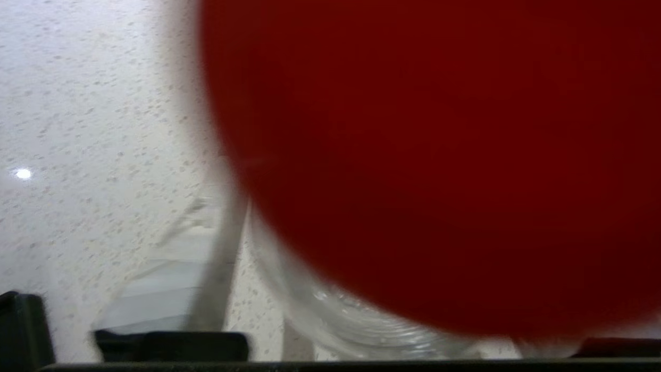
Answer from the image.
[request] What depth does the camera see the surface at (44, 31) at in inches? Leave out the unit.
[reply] 10.4
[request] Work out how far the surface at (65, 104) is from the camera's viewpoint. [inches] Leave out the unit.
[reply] 9.8
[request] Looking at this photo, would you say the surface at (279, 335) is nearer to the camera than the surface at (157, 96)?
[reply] yes
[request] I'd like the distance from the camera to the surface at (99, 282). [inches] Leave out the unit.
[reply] 8.6
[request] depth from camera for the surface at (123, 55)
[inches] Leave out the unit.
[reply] 10.0
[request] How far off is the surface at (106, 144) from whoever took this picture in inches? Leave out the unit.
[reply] 9.4
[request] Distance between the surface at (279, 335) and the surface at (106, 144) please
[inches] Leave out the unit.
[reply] 7.0
